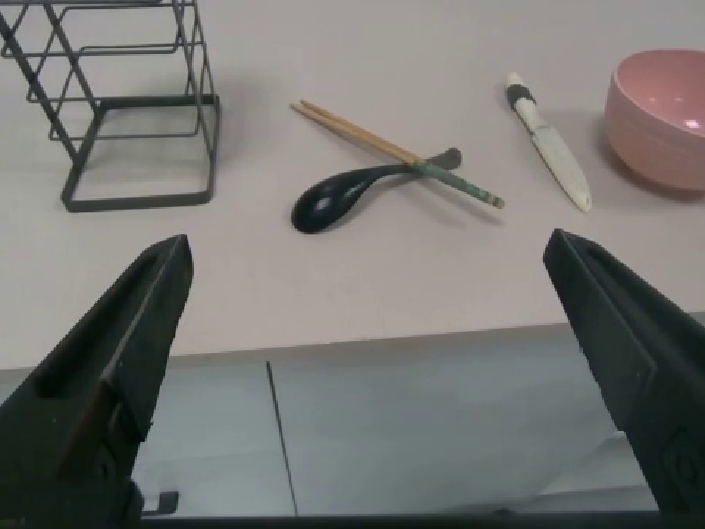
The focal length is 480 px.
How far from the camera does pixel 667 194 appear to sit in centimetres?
42.4

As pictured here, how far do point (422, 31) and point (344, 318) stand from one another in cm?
47.1

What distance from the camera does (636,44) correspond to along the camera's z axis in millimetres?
641

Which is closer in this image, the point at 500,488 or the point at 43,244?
the point at 43,244

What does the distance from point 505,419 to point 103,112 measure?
1.671ft

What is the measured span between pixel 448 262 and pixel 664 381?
10.67 inches

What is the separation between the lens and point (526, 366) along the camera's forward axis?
40.3 centimetres

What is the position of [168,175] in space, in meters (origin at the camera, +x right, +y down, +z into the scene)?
(-0.155, -0.074, 0.399)

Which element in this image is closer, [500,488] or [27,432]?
[27,432]

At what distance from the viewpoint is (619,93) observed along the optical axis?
1.288ft

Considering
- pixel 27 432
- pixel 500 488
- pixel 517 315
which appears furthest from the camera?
pixel 500 488

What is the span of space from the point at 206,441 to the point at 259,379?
13.5cm

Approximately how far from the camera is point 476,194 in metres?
0.365

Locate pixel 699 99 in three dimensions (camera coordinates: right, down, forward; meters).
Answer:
(0.318, -0.151, 0.450)

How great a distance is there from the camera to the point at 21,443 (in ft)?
0.221

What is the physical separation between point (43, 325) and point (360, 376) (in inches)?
8.75

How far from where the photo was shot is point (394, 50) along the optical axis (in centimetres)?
58.7

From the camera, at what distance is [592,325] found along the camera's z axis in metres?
0.107

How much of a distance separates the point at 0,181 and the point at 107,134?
0.316 ft

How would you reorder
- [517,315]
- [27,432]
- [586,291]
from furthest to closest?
[517,315] > [586,291] > [27,432]

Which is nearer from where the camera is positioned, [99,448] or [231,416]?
[99,448]

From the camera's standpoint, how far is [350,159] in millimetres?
428

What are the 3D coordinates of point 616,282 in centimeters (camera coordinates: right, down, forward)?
(5.7, 0.4, 10.6)
